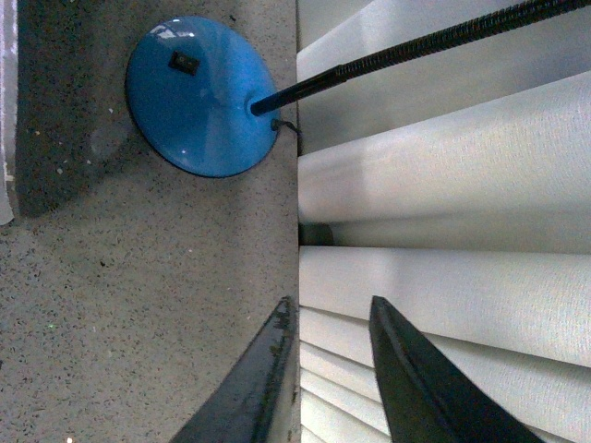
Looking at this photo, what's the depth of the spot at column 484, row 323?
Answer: 220 millimeters
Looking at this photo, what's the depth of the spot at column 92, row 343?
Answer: 272 millimeters
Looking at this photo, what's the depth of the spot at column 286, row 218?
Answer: 389 millimeters
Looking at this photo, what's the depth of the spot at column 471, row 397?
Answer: 65 millimeters
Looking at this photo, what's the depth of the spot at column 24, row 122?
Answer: 252 millimeters
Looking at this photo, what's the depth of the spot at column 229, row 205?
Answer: 348 millimeters
